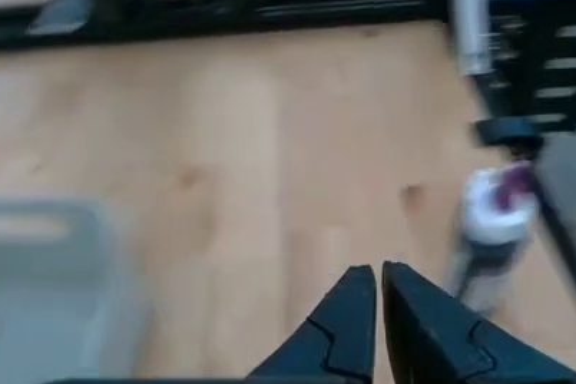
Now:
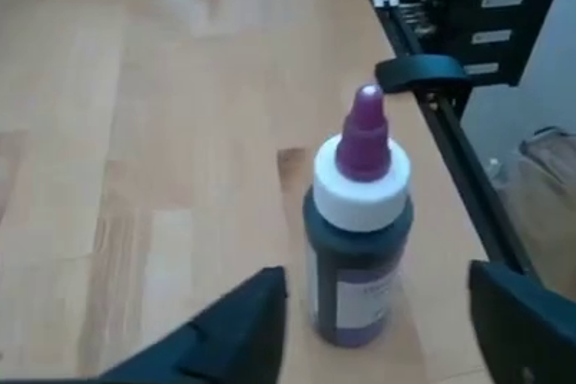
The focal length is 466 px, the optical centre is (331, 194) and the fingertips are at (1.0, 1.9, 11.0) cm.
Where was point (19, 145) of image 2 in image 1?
[214, 176]
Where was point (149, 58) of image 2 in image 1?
[295, 112]
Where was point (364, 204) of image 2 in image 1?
[499, 228]
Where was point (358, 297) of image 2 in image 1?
[488, 287]
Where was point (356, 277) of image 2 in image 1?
[489, 273]
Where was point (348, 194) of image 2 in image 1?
[490, 222]
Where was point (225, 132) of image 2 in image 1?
[359, 172]
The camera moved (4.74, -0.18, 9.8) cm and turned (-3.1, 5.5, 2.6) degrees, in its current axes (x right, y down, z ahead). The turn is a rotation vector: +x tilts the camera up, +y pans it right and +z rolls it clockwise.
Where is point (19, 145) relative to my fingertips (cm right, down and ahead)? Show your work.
Match in image 1: (214, 176)
Lens distortion: small
Without the rotation = (214, 176) rotated by (3.1, -5.5, -2.6) degrees = (163, 156)
Shift in x = 163 - 19 = 144 px
Pixels from centre = 163 - 331 = -168 px
Depth = (focal length * move right - pixels from centre * move ahead) / shift = (466 * 4.74 - (-168) * 9.8) / 144 = (2208.84 - (-1646.4)) / 144 = 3855.24 / 144 = 26.8 cm
Right of the camera: about -18.2 cm
Down from the camera: about -2.9 cm
Offset = (right, down, depth) - fingertips = (-18.2, -2.9, 26.8) - (1.0, 1.9, 11.0) = (-19.2, -4.8, 15.8) cm
Would the fingertips close on that exact spot? no
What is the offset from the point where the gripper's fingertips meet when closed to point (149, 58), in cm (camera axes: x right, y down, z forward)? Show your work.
Match in image 1: (295, 112)
Lens distortion: small
Without the rotation = (295, 112) rotated by (3.1, -5.5, -2.6) degrees = (244, 87)
Shift in x = 244 - 149 = 95 px
Pixels from centre = 244 - 331 = -87 px
Depth = (focal length * move right - pixels from centre * move ahead) / shift = (466 * 4.74 - (-87) * 9.8) / 95 = (2208.84 - (-852.6)) / 95 = 3061.44 / 95 = 32.2 cm
Right of the camera: about -12.7 cm
Down from the camera: about -9.5 cm
Offset = (right, down, depth) - fingertips = (-12.7, -9.5, 32.2) - (1.0, 1.9, 11.0) = (-13.7, -11.4, 21.2) cm
Would the fingertips close on that exact spot? no
